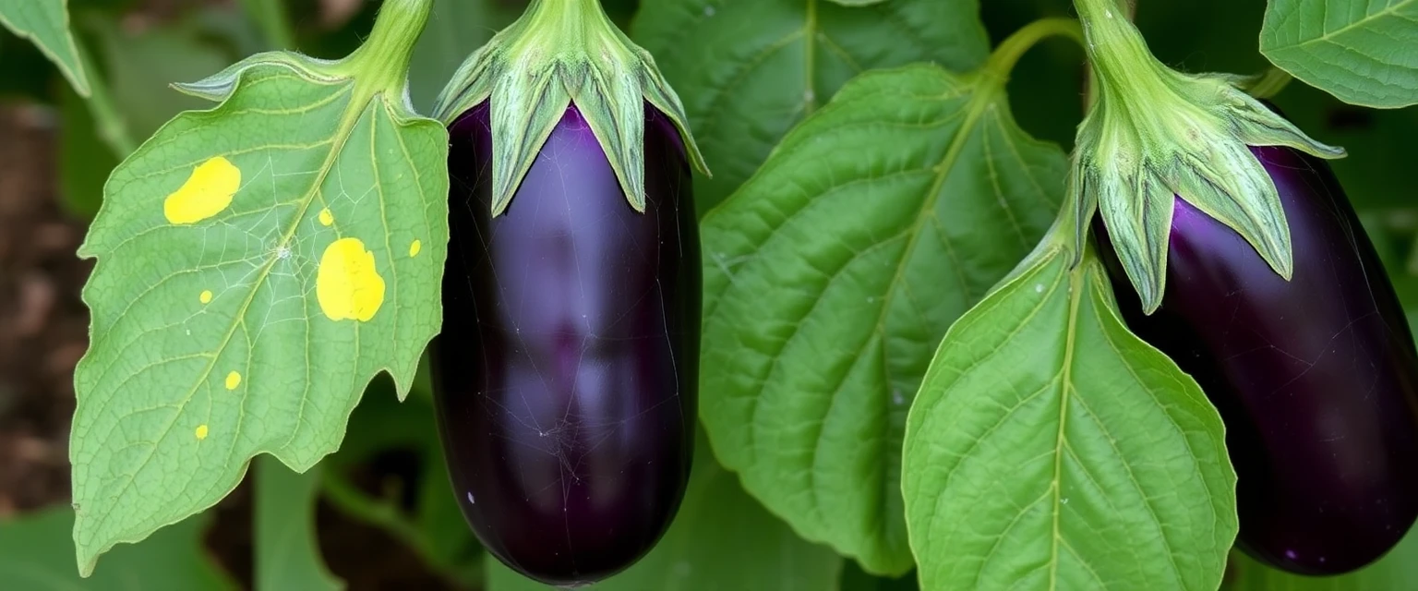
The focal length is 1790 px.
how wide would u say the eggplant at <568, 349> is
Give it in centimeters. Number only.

7.9

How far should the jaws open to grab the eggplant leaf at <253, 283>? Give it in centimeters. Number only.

10.8

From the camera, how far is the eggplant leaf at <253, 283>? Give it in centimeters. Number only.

54.6

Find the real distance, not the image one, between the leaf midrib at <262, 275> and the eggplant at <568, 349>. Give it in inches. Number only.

3.8

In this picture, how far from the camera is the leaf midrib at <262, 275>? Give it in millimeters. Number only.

546

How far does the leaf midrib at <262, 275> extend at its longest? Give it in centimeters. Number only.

17.0

